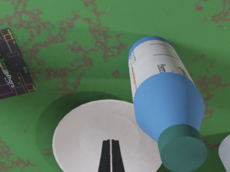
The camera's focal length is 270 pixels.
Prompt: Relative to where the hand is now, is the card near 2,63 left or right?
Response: left

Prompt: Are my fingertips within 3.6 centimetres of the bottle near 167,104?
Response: nope

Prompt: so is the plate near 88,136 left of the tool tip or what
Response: yep

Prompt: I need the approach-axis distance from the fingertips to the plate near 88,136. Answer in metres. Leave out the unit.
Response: 0.189

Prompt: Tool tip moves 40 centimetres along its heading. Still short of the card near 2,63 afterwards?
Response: nope

